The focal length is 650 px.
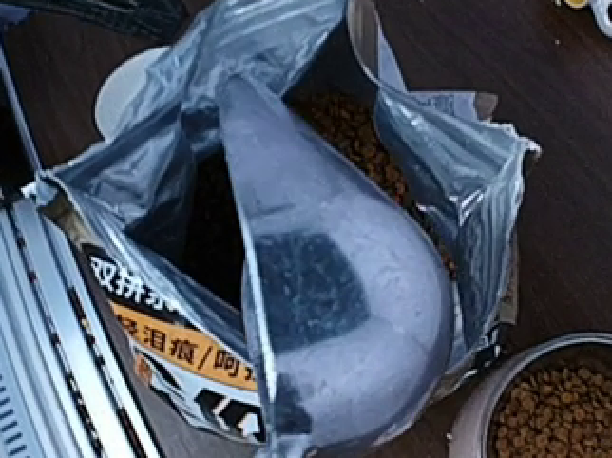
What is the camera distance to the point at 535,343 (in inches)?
18.08

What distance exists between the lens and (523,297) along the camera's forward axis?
1.561ft

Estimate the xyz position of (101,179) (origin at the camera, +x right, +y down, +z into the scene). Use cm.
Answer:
(-7.2, -1.7, 22.1)

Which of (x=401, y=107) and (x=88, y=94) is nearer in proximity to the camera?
(x=401, y=107)

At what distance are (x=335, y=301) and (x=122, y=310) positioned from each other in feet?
0.531

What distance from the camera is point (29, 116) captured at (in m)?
0.622

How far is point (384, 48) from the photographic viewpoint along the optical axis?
9.76 inches

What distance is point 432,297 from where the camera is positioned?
4.22 inches

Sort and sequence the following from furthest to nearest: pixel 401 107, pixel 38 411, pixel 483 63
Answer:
pixel 483 63 > pixel 38 411 > pixel 401 107

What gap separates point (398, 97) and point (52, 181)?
130 millimetres

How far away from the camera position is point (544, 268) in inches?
19.00

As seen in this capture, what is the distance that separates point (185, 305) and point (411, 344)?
0.124 m

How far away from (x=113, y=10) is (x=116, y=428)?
372mm

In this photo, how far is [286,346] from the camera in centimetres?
9.5

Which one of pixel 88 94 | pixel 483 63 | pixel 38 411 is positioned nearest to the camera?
pixel 38 411

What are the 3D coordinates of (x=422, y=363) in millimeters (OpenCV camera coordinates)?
(19, 22, 101)

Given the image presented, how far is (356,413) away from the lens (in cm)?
9.3

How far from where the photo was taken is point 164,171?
0.235m

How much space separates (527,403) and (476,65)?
0.320m

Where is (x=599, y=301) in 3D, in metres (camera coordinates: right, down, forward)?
(0.227, 0.060, 0.465)

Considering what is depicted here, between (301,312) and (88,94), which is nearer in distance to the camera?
(301,312)

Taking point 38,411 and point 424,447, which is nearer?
point 424,447

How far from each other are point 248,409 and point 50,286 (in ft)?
1.128
